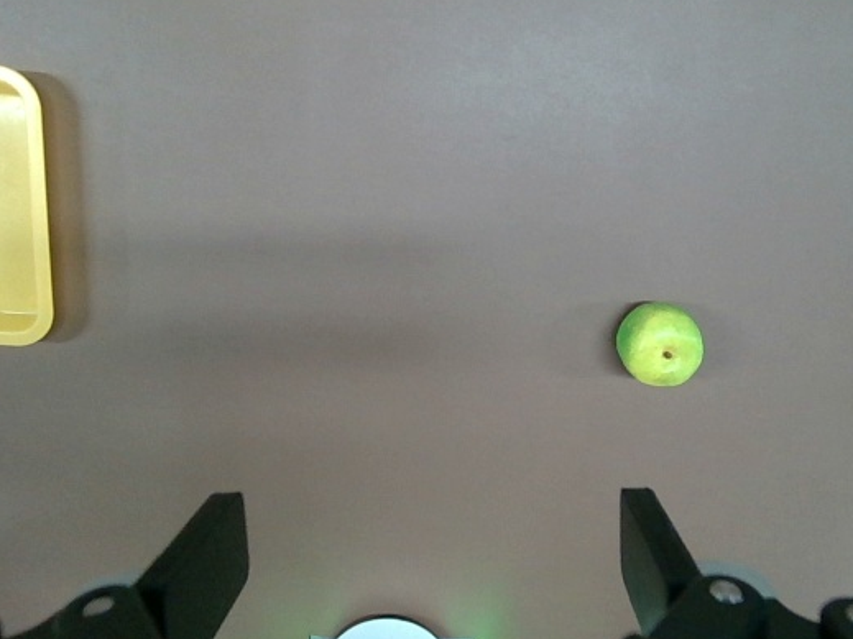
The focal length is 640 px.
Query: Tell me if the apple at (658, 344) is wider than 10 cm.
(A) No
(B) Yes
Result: (A)
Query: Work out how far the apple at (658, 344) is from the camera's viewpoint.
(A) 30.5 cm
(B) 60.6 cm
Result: (B)
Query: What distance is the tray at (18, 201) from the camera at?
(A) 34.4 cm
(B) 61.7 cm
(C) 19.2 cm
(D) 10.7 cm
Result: (B)
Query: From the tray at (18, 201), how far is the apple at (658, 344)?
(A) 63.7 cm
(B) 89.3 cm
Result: (A)
